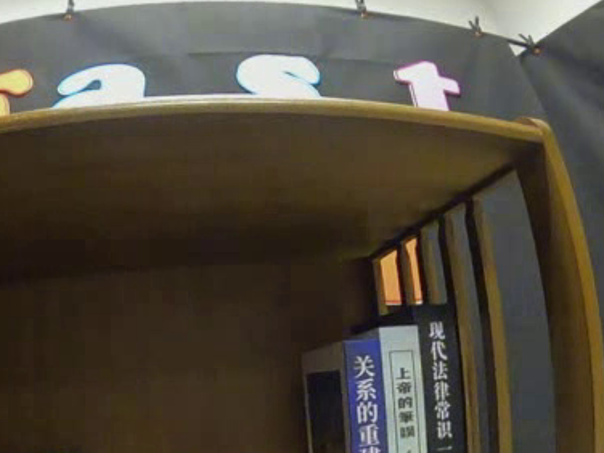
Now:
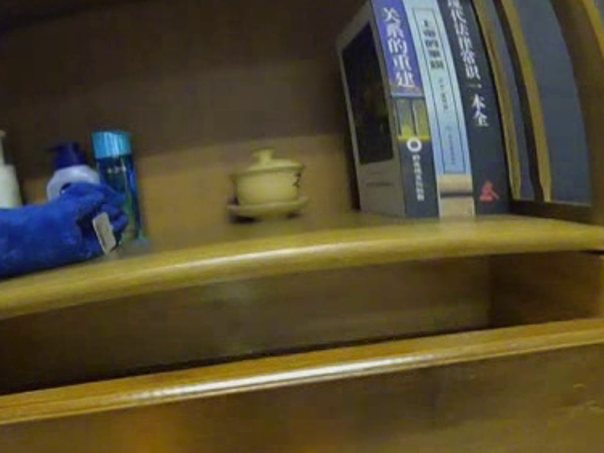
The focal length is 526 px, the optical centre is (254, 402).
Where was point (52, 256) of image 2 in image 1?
out of view
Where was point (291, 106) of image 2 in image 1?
[250, 419]
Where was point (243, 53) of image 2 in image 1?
[204, 357]
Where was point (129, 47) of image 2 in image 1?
[85, 338]
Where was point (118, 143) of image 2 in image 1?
out of view
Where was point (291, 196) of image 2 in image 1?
out of view
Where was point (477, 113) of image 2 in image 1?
out of view
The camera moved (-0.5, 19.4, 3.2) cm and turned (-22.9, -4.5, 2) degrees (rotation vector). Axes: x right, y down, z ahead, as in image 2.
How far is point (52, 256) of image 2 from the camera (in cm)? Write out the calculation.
Match in image 1: out of view, so can't triangulate
Depth by eye ≈ 37.0 cm
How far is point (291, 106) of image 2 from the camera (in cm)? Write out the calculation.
Match in image 1: (250, 419)
Lens distortion: too large to triangulate
Depth by eye ≈ 53.6 cm
